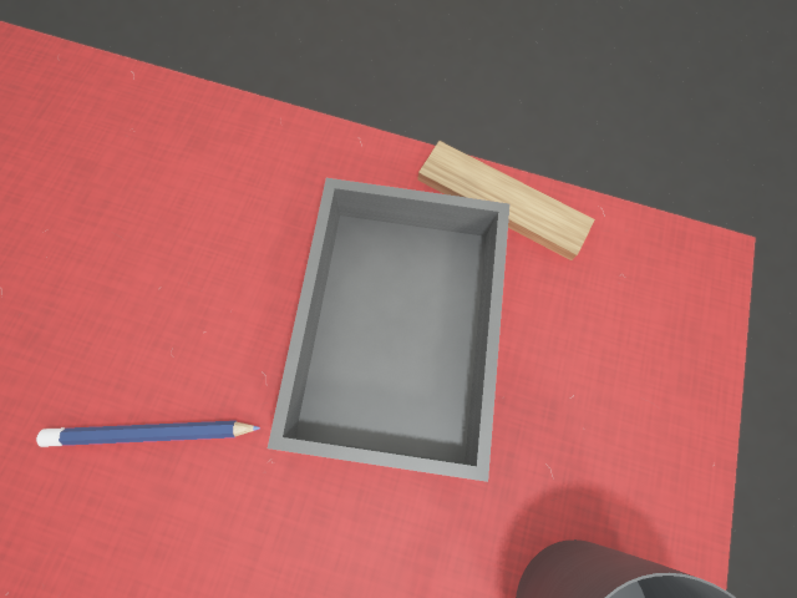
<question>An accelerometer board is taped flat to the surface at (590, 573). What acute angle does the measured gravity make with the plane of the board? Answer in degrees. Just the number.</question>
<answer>4</answer>
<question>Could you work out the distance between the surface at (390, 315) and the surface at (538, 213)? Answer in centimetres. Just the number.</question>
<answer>13</answer>
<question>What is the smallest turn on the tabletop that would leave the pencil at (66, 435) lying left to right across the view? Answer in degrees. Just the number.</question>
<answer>3</answer>
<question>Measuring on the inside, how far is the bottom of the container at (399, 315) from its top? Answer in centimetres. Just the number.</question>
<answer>4</answer>
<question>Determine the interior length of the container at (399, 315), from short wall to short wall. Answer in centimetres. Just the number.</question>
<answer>16</answer>
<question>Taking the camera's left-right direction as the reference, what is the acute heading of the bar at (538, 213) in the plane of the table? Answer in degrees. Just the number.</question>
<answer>30</answer>
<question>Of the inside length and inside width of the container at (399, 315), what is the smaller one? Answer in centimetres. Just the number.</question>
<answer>11</answer>
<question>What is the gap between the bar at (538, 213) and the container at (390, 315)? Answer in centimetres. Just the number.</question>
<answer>1</answer>
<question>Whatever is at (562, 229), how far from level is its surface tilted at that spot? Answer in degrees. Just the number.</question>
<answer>0</answer>
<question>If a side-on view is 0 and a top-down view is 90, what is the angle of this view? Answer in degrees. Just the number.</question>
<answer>73</answer>
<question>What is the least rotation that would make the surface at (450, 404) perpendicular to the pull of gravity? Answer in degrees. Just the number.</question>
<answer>0</answer>
